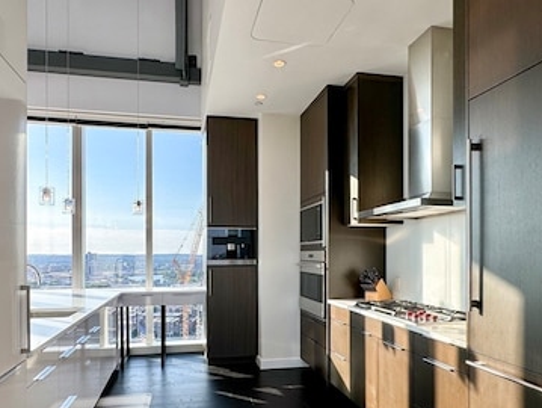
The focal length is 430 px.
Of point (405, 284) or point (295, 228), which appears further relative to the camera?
point (295, 228)

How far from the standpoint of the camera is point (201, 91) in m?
5.41

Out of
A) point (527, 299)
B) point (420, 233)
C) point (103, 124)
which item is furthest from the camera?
point (103, 124)

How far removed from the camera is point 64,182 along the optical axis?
5.22 m

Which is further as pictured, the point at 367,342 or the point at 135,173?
the point at 135,173

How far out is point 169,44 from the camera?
5.38 m

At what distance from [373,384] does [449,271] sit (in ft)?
3.26

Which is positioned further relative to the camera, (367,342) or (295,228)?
(295,228)

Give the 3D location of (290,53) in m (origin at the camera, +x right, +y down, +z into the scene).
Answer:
(0.14, -1.12, 3.43)

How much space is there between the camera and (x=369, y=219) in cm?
378

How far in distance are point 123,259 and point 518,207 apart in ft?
15.3

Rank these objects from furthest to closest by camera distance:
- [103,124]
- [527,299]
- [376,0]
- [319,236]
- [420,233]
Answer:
1. [103,124]
2. [319,236]
3. [420,233]
4. [376,0]
5. [527,299]

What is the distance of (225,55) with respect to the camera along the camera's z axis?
345cm

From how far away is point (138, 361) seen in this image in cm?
493

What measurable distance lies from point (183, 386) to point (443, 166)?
9.89ft

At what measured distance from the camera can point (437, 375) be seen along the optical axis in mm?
2209

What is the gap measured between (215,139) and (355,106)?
1.80m

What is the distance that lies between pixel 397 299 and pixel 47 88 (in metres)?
4.44

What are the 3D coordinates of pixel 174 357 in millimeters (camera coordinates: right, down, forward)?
(-1204, 1918, 5131)

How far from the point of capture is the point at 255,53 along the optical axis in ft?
11.2

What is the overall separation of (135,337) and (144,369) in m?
0.83

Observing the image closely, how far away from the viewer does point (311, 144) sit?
4.57 meters

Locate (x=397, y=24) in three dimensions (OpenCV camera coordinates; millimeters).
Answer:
(831, -1154, 3012)
